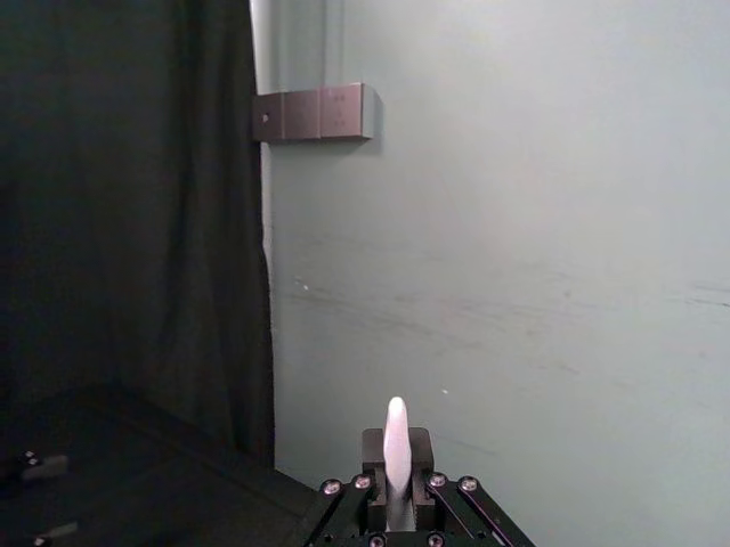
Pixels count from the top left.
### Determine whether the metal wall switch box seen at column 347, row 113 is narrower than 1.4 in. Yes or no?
No.

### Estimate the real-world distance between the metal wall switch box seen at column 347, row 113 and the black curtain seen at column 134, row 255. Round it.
The actual distance between the metal wall switch box seen at column 347, row 113 and the black curtain seen at column 134, row 255 is close to 19 in.

